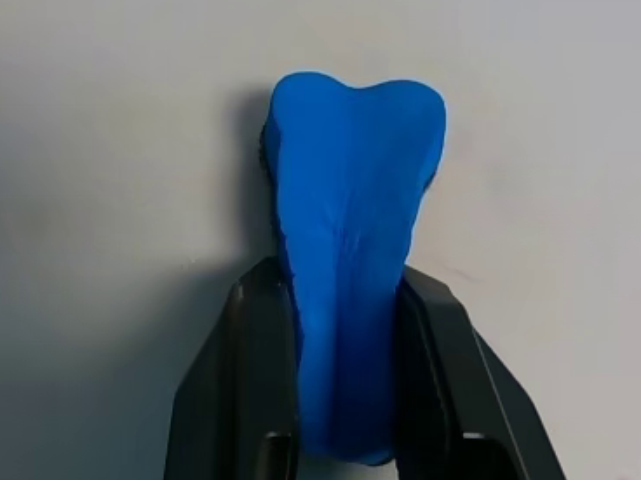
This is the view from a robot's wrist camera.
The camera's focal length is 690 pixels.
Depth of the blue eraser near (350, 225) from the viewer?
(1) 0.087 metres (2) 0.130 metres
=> (2) 0.130 metres
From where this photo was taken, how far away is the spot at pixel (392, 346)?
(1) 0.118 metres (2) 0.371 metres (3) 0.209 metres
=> (1) 0.118 metres
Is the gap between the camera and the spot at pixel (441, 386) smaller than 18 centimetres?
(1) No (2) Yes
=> (2) Yes
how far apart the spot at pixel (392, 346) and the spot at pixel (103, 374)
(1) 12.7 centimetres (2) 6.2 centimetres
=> (2) 6.2 centimetres
